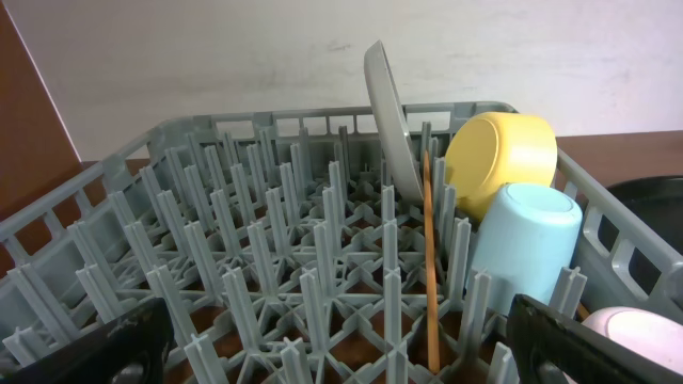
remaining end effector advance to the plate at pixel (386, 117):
22.5 cm
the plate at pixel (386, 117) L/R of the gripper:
Right
